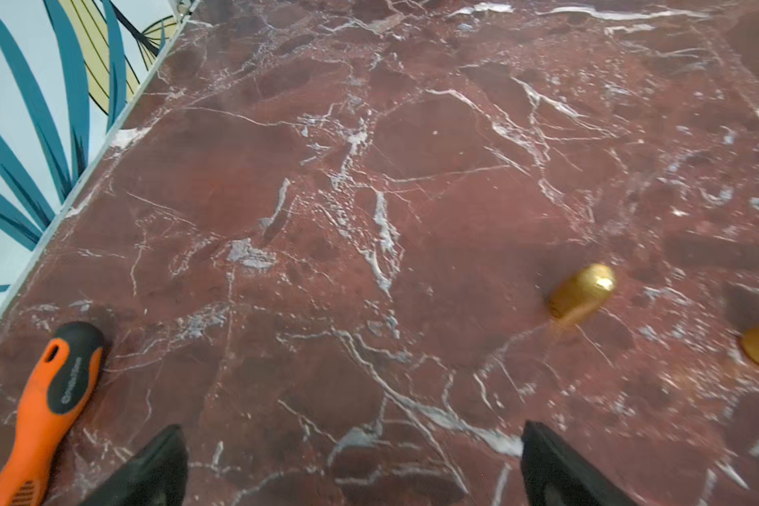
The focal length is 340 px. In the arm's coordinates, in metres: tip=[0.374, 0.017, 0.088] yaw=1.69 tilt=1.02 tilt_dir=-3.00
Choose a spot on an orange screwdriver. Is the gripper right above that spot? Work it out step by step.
Orange screwdriver: at (61, 384)
Spot straight below the gripper: (360, 449)
Offset right in the picture ~ -0.143 m
Offset up in the picture ~ 0.026 m
Picture right, in the arm's axes = (cos(yaw), sin(yaw)) = (cos(1.69), sin(1.69)) = (-0.119, 0.993)
Picture up, in the arm's axes = (-sin(yaw), cos(yaw)) = (-0.993, -0.119)
Move = offset right * picture right + offset up * picture up = -0.143 * (-0.119, 0.993) + 0.026 * (-0.993, -0.119) = (-0.009, -0.145) m
Goal = tip + move = (0.374, 0.017) + (-0.009, -0.145) = (0.365, -0.128) m
Length of the move = sqrt((-0.009)**2 + (-0.145)**2) = 0.145 m
Lined up (within 0.02 m)? 0.145 >= 0.02, so no
